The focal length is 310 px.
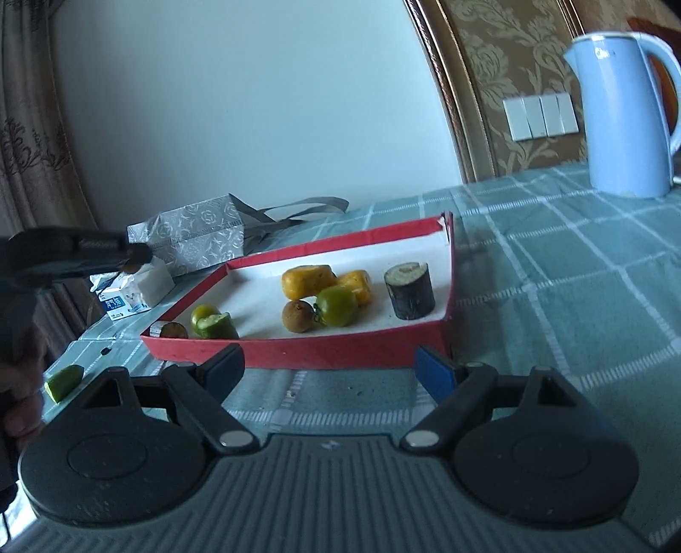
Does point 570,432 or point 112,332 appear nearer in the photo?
point 570,432

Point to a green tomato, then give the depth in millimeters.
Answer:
(336, 306), 250 millimeters

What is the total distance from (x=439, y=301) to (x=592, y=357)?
0.431 feet

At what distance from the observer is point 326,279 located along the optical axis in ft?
0.912

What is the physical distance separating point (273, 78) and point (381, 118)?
28.9cm

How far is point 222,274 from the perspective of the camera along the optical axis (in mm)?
440

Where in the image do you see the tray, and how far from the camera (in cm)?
(341, 353), 20.1 cm

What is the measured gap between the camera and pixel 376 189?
0.748m

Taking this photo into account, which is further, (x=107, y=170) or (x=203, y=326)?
(x=107, y=170)

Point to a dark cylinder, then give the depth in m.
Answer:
[410, 292], 0.226 m

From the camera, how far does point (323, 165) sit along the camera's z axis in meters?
0.752

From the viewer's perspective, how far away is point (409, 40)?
1.856ft

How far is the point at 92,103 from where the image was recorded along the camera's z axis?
2.626ft

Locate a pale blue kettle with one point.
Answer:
[622, 115]

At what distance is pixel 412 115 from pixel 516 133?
242mm

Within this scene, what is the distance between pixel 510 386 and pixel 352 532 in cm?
6.6

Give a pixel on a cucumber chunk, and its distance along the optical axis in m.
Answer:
[217, 326], 0.263 m

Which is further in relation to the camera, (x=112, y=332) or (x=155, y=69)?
(x=155, y=69)

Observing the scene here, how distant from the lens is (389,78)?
62.1cm

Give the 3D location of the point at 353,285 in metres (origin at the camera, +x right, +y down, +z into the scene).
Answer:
(0.021, 0.012, 0.271)

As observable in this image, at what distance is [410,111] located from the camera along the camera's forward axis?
645 mm

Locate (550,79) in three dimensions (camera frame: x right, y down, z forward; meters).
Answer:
(0.468, -0.405, 0.454)
